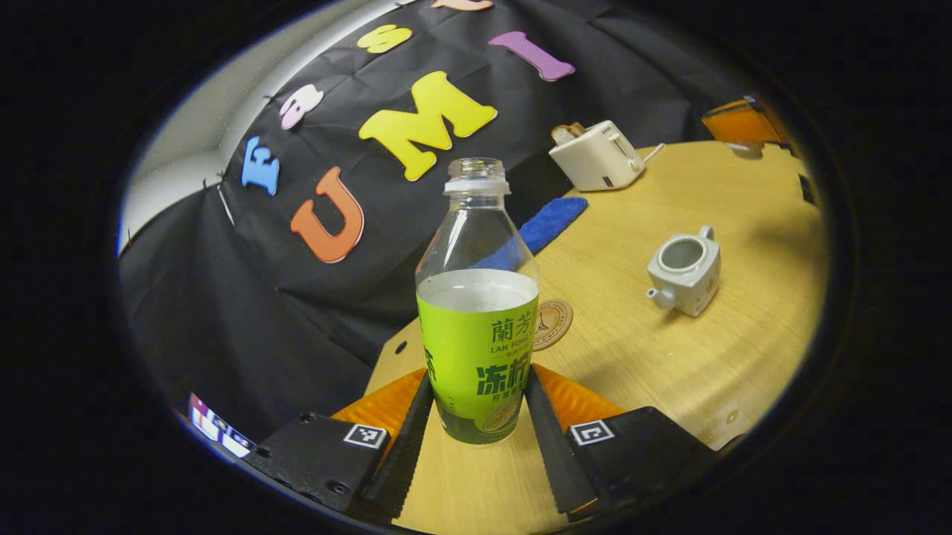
Operator: For the log: distance between the bottle at (477, 270) and the coaster at (553, 324)?
A) 221 mm
B) 407 mm
C) 120 mm
Robot: A) 221 mm
Operator: The bottle at (477, 270) is how far from the camera?
A) 96 mm
B) 46 mm
C) 22 mm
Robot: A) 96 mm
Operator: Estimate the bottle at (477, 270)'s real width, not how big it looks in the image.
A) 139 mm
B) 53 mm
C) 225 mm
D) 86 mm
Robot: B) 53 mm
